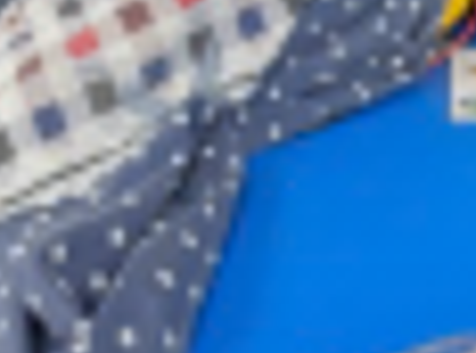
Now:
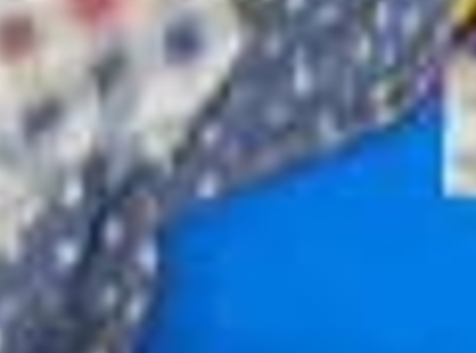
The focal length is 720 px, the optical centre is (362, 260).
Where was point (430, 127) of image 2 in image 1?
[440, 86]
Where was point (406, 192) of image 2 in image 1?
[425, 131]
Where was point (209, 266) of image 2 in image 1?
[280, 178]
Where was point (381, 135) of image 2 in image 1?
[402, 93]
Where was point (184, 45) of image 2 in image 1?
[251, 24]
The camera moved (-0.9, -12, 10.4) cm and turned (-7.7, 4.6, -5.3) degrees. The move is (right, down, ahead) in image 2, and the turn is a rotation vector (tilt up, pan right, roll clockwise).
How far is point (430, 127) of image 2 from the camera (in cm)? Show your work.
Same point in image 1: (440, 86)
Lens distortion: small
Corrected for the turn = (440, 86) rotated by (7.7, -4.6, 5.3) degrees = (405, -13)
Disparity in y = -13 - 127 = -140 px
Pixels from centre = -13 - 260 = -273 px
Depth = (focal length * move down - pixels from centre * move ahead) / disparity = (720 * (-12) - (-273) * 10.4) / (-140) = (-8640 - (-2839.2)) / (-140) = -5800.8 / (-140) = 41.4 cm
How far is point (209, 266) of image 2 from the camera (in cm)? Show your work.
Same point in image 1: (280, 178)
Lens distortion: small
Corrected for the turn = (280, 178) rotated by (7.7, -4.6, 5.3) degrees = (231, 66)
Disparity in y = 66 - 266 = -200 px
Pixels from centre = 66 - 260 = -194 px
Depth = (focal length * move down - pixels from centre * move ahead) / disparity = (720 * (-12) - (-194) * 10.4) / (-200) = (-8640 - (-2017.6)) / (-200) = -6622.4 / (-200) = 33.1 cm
